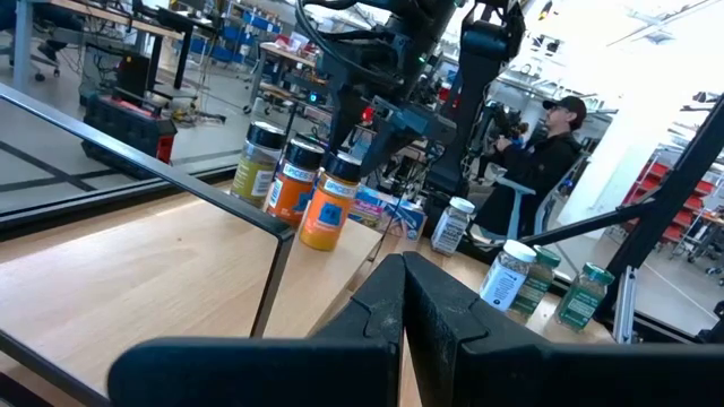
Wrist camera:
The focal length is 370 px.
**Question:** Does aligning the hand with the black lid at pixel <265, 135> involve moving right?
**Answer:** no

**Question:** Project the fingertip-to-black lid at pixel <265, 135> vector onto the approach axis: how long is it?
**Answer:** about 33.6 centimeters

